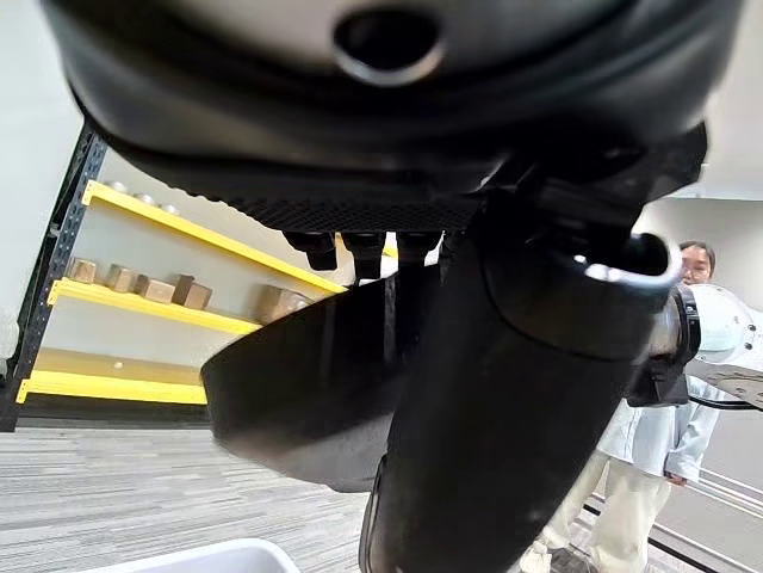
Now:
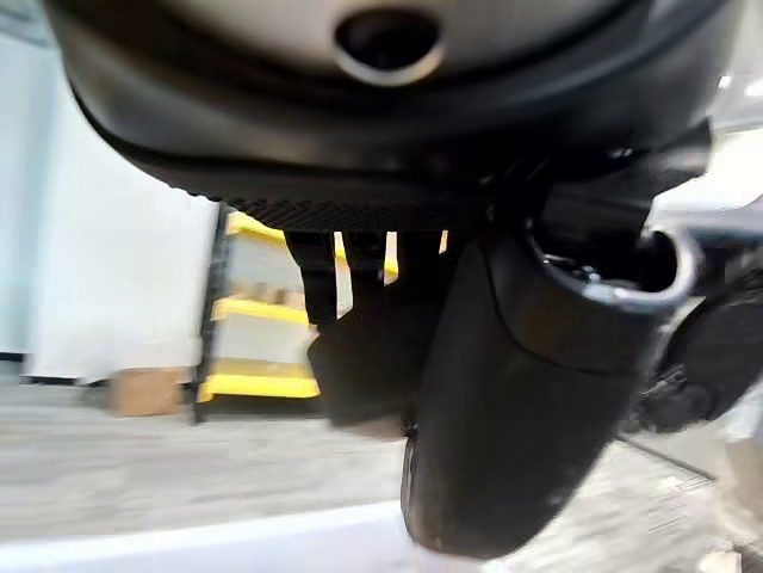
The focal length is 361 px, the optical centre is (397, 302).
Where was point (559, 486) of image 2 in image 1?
on the gripper
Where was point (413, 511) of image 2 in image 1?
on the gripper
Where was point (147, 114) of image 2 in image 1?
on the gripper
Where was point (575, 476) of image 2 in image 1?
on the gripper
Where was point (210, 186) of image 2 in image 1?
on the gripper
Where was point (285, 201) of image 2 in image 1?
on the gripper
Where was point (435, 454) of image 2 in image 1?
on the gripper
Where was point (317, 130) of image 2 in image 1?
on the gripper
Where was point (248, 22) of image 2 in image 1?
on the gripper
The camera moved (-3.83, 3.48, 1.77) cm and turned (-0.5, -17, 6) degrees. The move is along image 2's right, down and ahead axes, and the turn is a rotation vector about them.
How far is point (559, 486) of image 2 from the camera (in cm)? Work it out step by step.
Same point in image 1: it moves with the camera, so can't triangulate
Depth by eye ~ 8.6 cm
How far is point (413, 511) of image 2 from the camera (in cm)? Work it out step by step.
Same point in image 1: it moves with the camera, so can't triangulate
Depth by eye ~ 10.2 cm
